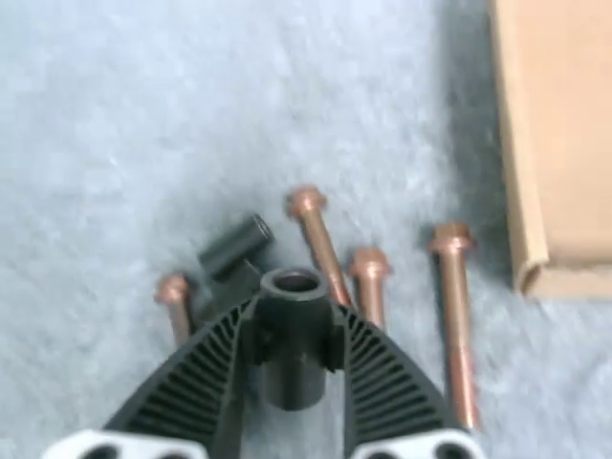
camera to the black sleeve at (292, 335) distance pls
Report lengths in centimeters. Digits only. 11.7
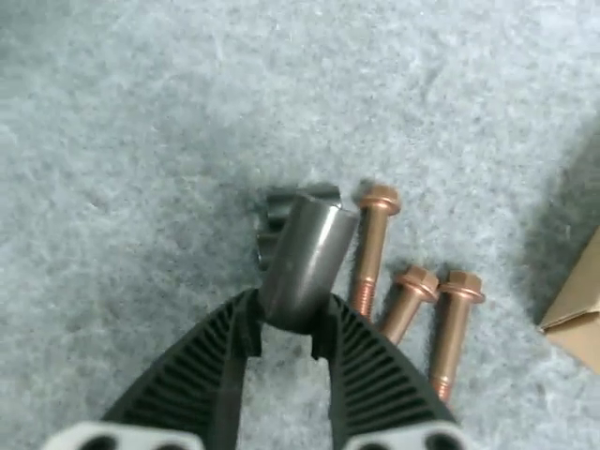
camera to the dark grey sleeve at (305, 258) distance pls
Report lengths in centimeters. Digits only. 12.1
